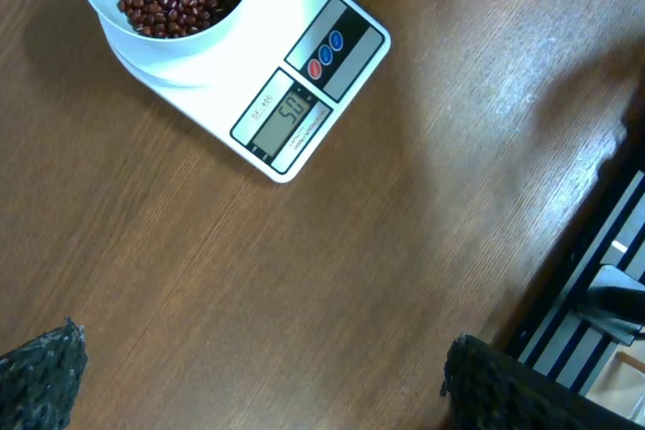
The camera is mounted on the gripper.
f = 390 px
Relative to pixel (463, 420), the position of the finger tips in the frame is higher.
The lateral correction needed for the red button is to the right.
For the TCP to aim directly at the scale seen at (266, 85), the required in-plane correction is 4 mm to the left and 30 mm up.
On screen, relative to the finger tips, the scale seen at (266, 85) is higher.
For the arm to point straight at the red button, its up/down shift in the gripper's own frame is 43 mm up.
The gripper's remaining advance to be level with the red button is 261 mm.
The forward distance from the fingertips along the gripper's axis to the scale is 250 mm.
